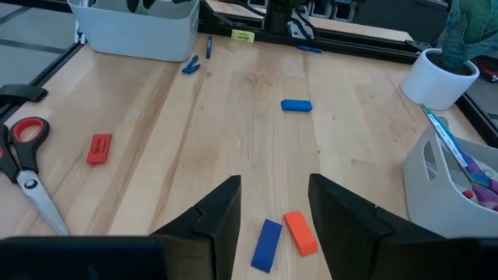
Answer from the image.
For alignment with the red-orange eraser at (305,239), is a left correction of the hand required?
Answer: Nope.
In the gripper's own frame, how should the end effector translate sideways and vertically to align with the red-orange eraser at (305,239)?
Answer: 4.7 cm right, 13.4 cm down.
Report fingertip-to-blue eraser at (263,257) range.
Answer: 16.9 cm.
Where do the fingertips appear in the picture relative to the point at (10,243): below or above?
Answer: Above.
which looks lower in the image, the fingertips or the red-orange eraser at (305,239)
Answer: The red-orange eraser at (305,239).
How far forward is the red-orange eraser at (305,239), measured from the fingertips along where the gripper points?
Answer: 11.5 cm.
